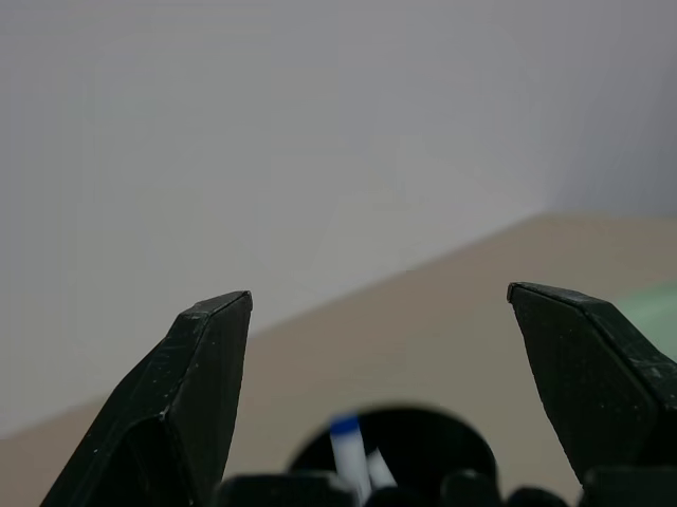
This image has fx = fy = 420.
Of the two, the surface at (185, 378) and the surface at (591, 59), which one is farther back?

surface at (591, 59)

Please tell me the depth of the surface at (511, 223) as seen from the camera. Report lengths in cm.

84.2

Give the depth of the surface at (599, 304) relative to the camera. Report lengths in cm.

7.8

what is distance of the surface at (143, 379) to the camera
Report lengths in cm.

6.4

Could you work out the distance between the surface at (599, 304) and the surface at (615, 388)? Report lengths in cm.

1.8

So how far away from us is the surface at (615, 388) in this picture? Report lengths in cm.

6.5

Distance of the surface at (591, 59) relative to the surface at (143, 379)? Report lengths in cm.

104.6

